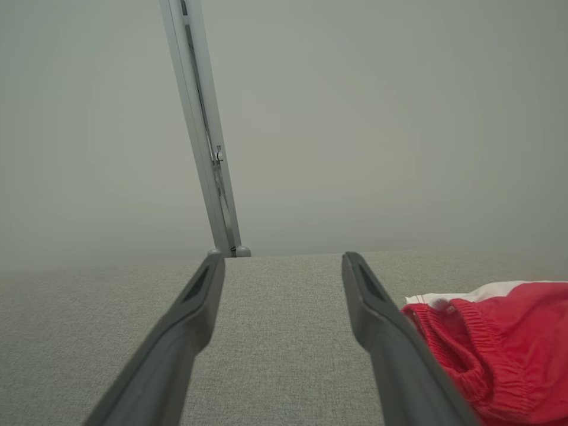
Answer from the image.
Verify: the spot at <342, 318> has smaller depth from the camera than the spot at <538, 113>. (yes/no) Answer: yes
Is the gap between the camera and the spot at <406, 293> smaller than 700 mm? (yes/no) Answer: yes
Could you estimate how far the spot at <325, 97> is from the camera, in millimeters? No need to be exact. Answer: approximately 627 mm
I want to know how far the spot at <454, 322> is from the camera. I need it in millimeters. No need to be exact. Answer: approximately 212 mm
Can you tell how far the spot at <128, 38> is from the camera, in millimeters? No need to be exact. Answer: approximately 614 mm
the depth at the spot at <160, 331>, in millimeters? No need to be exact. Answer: approximately 71 mm
